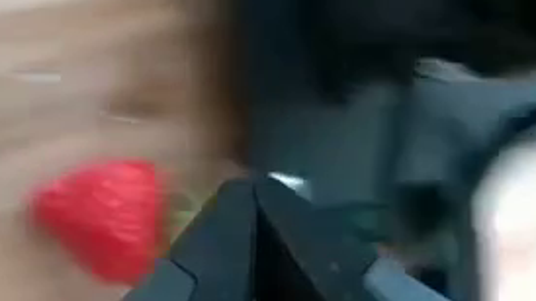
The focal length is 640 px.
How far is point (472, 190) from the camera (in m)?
0.229
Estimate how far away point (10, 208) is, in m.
0.171
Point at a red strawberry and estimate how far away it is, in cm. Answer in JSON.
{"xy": [100, 204], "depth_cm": 16.0}
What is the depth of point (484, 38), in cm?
14.0
